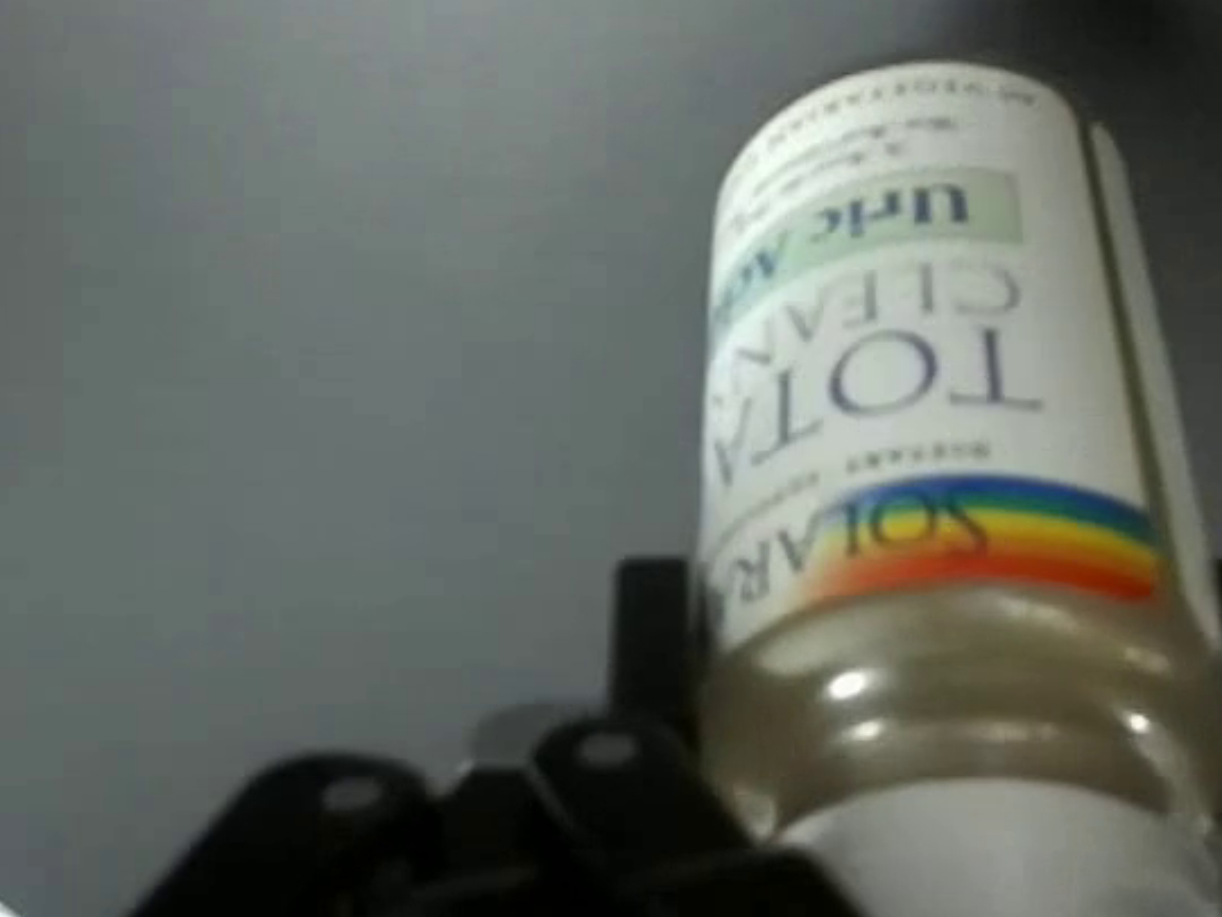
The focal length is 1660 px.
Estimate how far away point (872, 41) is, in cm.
27.7
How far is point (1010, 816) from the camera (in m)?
0.130
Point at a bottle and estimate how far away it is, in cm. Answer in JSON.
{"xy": [969, 687], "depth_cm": 13.6}
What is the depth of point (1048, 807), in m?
0.130
